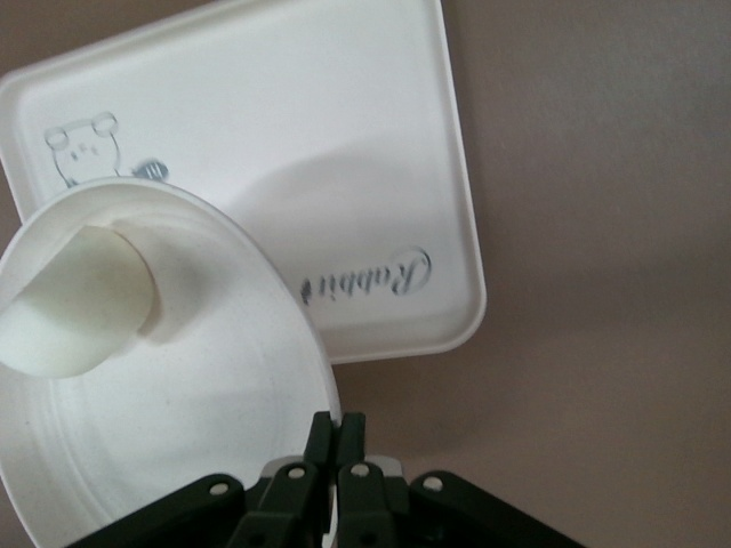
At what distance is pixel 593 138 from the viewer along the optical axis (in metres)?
0.23

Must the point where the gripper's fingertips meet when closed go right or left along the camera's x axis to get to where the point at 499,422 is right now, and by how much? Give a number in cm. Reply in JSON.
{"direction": "right", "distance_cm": 9.3}

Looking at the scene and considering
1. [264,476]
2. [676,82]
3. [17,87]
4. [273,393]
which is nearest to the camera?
[264,476]

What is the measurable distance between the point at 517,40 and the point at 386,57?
7.0 cm

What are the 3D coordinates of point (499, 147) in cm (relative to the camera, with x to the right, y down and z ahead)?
(7.3, -7.1, 24.5)

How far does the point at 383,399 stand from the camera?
11.40 inches

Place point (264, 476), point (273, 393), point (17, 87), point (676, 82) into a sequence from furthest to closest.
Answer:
point (17, 87)
point (676, 82)
point (273, 393)
point (264, 476)

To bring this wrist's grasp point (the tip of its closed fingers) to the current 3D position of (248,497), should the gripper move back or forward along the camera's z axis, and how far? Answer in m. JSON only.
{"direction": "back", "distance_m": 0.050}

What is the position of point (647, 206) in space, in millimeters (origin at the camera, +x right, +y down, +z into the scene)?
(149, -37, 235)

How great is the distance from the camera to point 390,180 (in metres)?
0.26

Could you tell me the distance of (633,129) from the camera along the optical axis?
229 millimetres

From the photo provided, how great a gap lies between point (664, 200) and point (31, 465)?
13.92 inches

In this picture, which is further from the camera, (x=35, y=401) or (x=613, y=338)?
(x=613, y=338)

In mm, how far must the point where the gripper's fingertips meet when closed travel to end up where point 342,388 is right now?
132

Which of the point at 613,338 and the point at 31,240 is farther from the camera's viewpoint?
the point at 613,338

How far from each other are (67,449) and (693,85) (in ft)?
1.21

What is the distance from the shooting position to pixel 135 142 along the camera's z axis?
0.28 meters

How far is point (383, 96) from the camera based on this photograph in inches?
9.80

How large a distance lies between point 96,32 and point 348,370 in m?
0.27

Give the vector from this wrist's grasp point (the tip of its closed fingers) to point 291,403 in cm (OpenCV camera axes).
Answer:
(-2.3, -0.3, 3.2)

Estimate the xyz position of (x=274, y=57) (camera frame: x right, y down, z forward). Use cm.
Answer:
(-5.4, -12.7, 25.6)

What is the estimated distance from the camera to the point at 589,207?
0.24m

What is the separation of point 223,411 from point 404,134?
0.17 meters

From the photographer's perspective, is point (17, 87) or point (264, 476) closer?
point (264, 476)

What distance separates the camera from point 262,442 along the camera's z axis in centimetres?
20.4

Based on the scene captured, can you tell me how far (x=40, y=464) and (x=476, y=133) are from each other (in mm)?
287

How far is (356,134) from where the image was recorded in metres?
0.26
